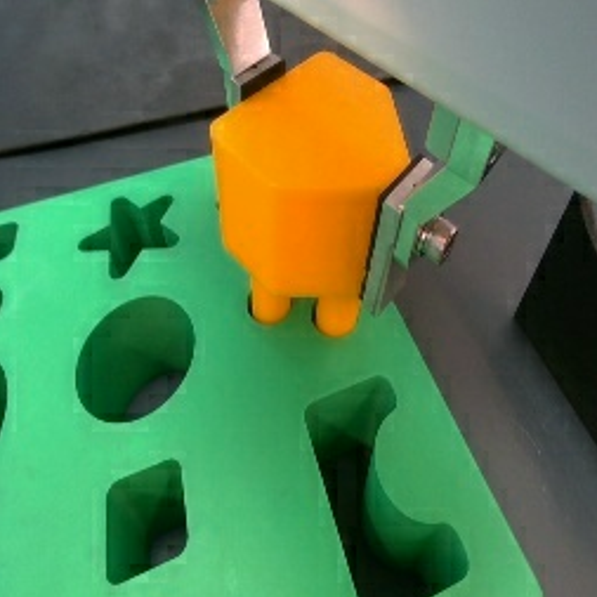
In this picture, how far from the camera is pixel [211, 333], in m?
0.173 meters
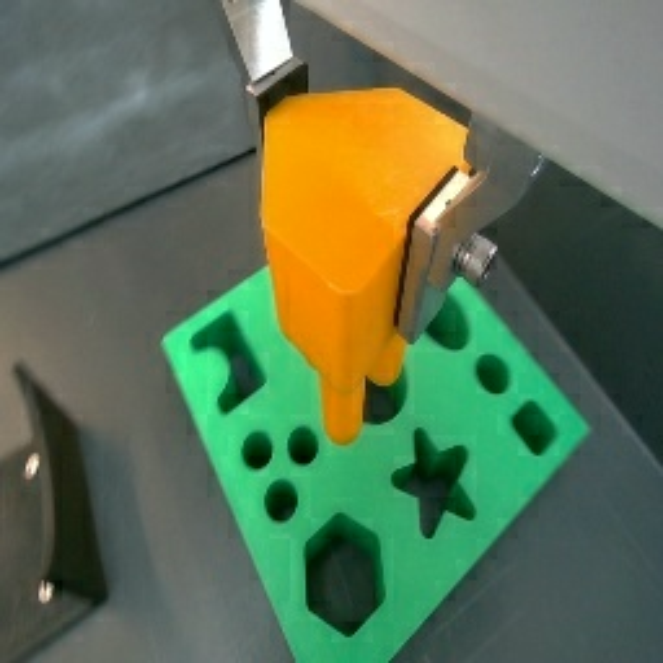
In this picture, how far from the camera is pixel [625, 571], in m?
0.294 meters
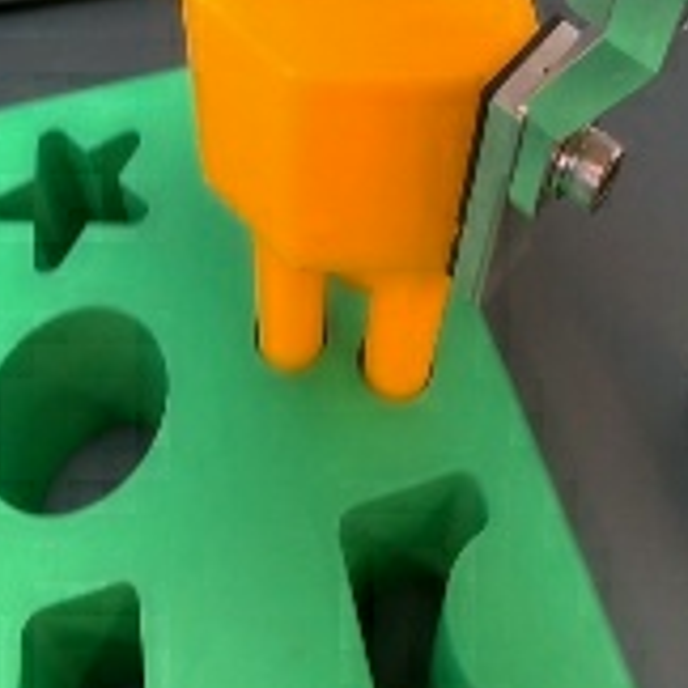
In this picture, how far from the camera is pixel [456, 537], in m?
0.201 meters
